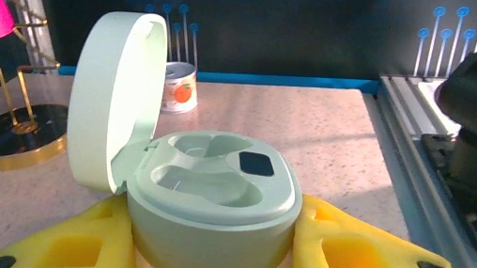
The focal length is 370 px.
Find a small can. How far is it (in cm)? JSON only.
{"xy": [180, 94], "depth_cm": 59.4}
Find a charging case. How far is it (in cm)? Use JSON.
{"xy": [215, 196], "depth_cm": 7.6}
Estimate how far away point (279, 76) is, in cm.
74.5
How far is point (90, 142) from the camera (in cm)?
7.7
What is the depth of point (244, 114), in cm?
59.3
